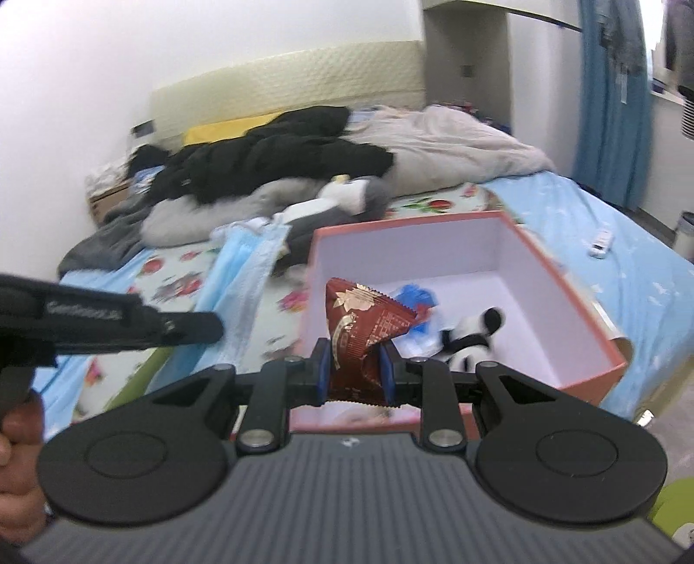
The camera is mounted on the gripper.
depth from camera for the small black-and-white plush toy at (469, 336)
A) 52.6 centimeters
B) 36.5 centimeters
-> B)
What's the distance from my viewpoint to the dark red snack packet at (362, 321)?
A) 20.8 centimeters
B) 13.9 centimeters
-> B)
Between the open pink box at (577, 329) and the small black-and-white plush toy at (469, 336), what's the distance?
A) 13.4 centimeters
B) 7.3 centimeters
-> A)
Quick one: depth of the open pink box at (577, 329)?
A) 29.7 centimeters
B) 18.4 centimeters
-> A)
